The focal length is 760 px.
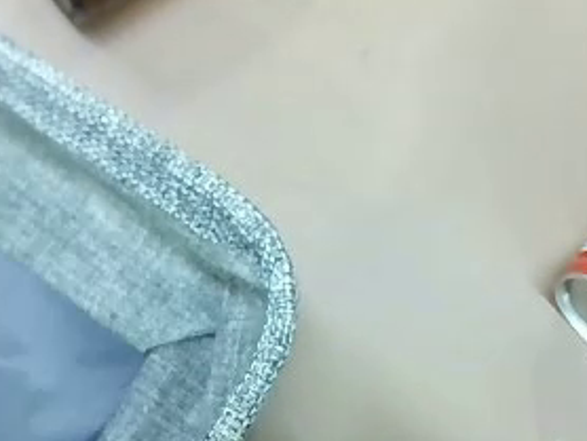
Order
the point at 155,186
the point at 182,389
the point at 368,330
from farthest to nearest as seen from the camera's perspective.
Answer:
1. the point at 368,330
2. the point at 182,389
3. the point at 155,186

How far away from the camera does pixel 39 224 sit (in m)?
0.246

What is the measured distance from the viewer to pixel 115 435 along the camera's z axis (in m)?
0.237

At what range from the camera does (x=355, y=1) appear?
291 millimetres

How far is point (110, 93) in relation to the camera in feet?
0.891

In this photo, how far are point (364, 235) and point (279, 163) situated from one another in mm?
39

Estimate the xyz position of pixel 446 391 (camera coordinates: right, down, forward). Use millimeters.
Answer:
(54, 60, 263)

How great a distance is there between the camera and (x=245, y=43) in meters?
0.281

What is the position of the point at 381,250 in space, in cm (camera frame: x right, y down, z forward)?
(3.1, 1.0, 27.1)

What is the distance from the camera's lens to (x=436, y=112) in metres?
0.285

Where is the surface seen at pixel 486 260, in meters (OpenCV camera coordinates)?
(0.071, 0.014, 0.275)

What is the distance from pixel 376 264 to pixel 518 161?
0.070 meters

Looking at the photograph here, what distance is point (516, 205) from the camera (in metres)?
0.281

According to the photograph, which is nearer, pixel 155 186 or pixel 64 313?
pixel 155 186

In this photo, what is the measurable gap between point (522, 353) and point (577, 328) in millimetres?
24

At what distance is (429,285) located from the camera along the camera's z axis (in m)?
0.271

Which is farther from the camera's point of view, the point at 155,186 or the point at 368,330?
the point at 368,330

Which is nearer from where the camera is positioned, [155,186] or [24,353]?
[155,186]

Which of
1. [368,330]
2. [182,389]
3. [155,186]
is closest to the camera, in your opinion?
[155,186]

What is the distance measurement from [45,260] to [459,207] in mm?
148

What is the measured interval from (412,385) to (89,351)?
0.112 metres

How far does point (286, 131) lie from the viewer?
0.906 ft

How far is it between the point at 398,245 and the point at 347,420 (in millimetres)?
65
